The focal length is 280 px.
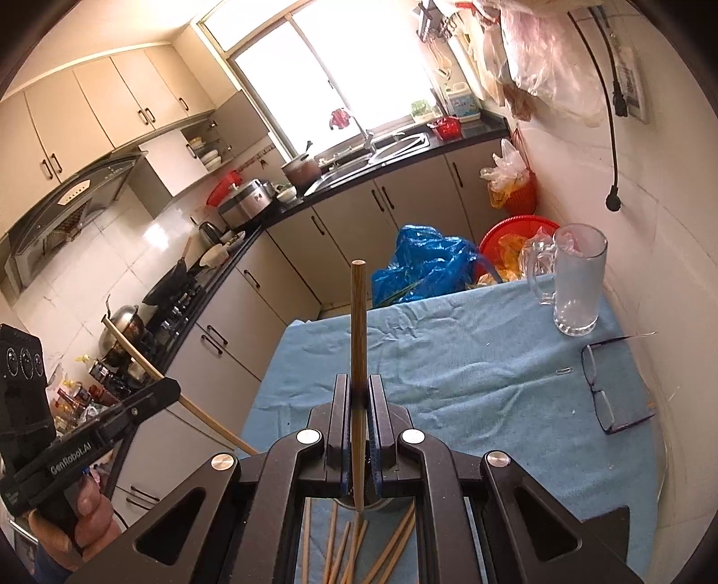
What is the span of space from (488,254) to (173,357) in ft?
3.89

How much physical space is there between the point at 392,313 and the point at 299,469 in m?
0.49

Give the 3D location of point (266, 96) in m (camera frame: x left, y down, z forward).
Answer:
(0.618, -1.504, 1.436)

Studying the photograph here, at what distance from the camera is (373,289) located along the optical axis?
33.63 inches

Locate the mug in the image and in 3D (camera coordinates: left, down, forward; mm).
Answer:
(576, 283), at (-289, -35, 270)

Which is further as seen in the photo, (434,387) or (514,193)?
(514,193)

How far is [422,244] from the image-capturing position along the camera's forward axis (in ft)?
2.62

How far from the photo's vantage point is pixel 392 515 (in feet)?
0.92

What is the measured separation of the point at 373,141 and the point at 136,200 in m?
1.54

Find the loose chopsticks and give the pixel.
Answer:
[341, 548]

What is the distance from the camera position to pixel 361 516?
0.960 feet

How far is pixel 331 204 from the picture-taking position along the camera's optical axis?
1356 mm

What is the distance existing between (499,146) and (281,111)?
1.46 m

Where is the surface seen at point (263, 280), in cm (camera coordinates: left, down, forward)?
(50.4, -16.7, 146.6)

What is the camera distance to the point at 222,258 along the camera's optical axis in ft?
4.39

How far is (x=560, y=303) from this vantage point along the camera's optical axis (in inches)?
12.53

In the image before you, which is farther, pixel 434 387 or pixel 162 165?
pixel 162 165

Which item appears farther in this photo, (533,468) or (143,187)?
(143,187)

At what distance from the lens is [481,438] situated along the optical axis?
30.2 cm
